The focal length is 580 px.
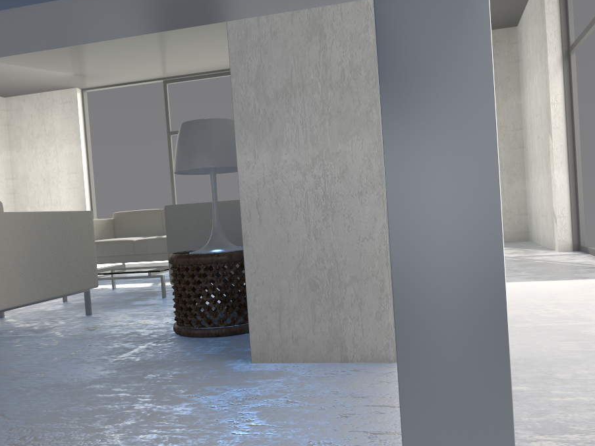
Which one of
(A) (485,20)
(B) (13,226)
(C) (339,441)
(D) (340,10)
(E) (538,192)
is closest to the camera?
(A) (485,20)

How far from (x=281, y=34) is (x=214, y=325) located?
1.21 meters

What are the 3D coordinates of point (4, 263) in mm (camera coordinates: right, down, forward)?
(-1320, 184, 2624)

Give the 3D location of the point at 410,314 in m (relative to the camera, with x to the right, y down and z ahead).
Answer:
(0.11, 0.09, 0.55)

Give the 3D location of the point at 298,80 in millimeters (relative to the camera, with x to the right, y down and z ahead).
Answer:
(2, -459, 1886)

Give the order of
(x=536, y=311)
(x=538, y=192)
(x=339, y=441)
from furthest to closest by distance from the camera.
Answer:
1. (x=538, y=192)
2. (x=536, y=311)
3. (x=339, y=441)

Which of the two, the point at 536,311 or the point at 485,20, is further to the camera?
the point at 536,311

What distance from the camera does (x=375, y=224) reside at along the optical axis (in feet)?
6.04

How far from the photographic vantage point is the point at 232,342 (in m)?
2.31

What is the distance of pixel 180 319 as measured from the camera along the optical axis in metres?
2.53

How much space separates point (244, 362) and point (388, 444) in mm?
855

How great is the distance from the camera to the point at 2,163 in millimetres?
8402

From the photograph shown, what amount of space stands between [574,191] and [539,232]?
1.07 meters

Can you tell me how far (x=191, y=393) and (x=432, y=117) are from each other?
133 cm

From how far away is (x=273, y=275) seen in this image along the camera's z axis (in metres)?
1.93

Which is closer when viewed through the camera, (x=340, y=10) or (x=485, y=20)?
(x=485, y=20)

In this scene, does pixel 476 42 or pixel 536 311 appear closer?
pixel 476 42

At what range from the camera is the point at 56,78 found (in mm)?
7673

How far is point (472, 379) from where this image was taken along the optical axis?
1.76 ft

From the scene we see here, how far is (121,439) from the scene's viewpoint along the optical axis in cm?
133

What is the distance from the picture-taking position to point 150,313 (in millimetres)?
3211

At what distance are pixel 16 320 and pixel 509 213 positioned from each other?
5.53 m

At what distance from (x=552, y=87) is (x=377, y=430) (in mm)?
4708
